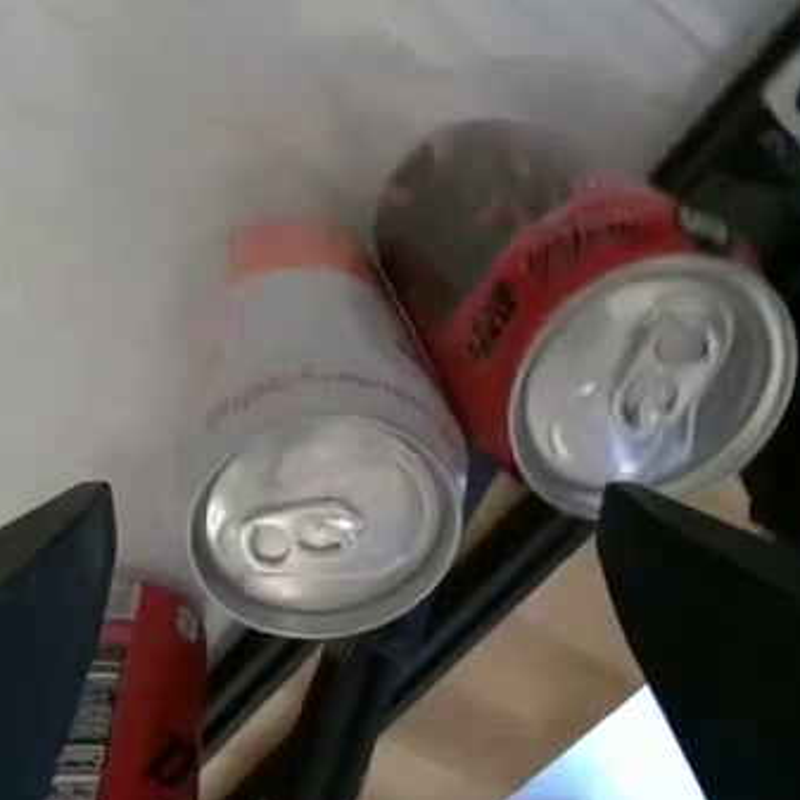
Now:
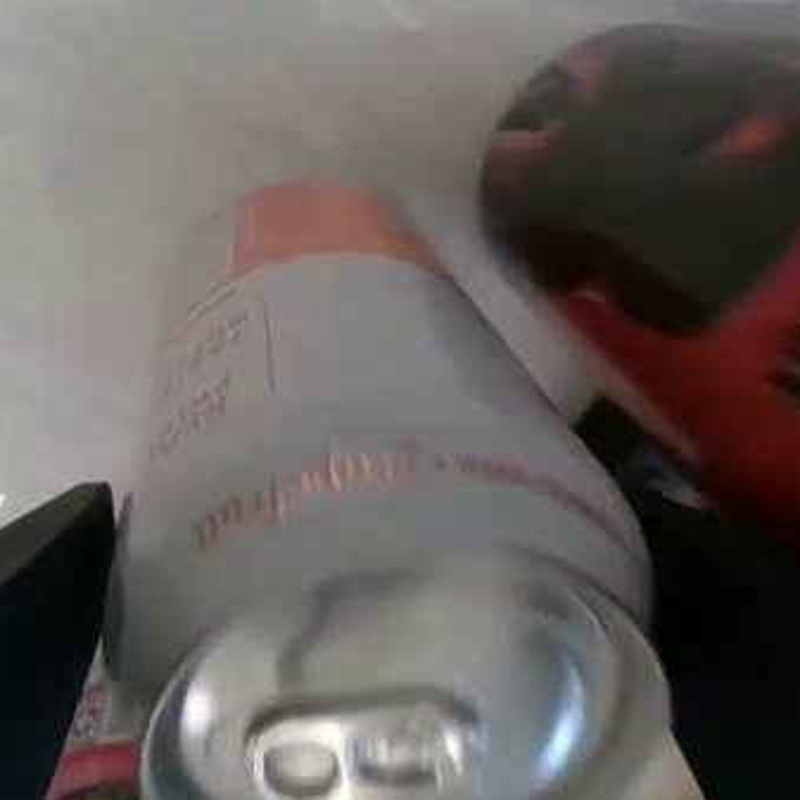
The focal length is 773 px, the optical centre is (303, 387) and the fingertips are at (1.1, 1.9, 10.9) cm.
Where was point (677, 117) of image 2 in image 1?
[473, 188]
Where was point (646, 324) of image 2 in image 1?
[427, 314]
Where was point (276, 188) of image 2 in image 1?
[258, 225]
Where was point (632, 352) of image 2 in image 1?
[421, 328]
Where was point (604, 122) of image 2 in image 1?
[436, 189]
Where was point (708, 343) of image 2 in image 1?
[447, 325]
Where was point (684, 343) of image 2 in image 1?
[439, 325]
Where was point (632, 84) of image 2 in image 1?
[458, 165]
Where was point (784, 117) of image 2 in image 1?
[500, 203]
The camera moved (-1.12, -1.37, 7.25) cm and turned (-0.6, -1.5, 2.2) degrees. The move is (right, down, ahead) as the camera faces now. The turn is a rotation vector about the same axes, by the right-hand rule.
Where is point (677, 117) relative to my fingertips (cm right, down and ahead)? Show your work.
Match in image 1: (473, 188)
Lens distortion: small
Corrected for the turn = (473, 188) rotated by (0.6, 1.5, -2.2) degrees = (487, 171)
Disparity in x = 487 − 677 = -190 px
Pixels from centre = 487 − 303 = 184 px
Depth = (focal length × move right − pixels from centre × move ahead) / disparity = (773 × (-1.12) − 184 × 7.25) / (-190) = (-865.76 − 1334) / (-190) = -2199.76 / (-190) = 11.6 cm
Right of the camera = (x − centre x) × depth / focal length = (677 − 303) × 11.6 / 773 = 5.6 cm
Down from the camera = (y − centre y) × depth / focal length = (117 − 387) × 11.6 / 773 = -4.1 cm
Offset = (right, down, depth) − fingertips = (5.6, -4.1, 11.6) − (1.1, 1.9, 10.9) = (4.5, -6.0, 0.7) cm
Between the fingers? no
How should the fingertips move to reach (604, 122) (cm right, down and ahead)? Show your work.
Match in image 1: (436, 189)
Lens distortion: small
Corrected for the turn = (436, 189) rotated by (0.6, 1.5, -2.2) degrees = (449, 174)
Disparity in x = 449 − 604 = -155 px
Pixels from centre = 449 − 303 = 146 px
Depth = (focal length × move right − pixels from centre × move ahead) / disparity = (773 × (-1.12) − 146 × 7.25) / (-155) = (-865.76 − 1058.5) / (-155) = -1924.26 / (-155) = 12.4 cm
Right of the camera = (x − centre x) × depth / focal length = (604 − 303) × 12.4 / 773 = 4.8 cm
Down from the camera = (y − centre y) × depth / focal length = (122 − 387) × 12.4 / 773 = -4.3 cm
Offset = (right, down, depth) − fingertips = (4.8, -4.3, 12.4) − (1.1, 1.9, 10.9) = (3.7, -6.2, 1.5) cm
Between the fingers? no
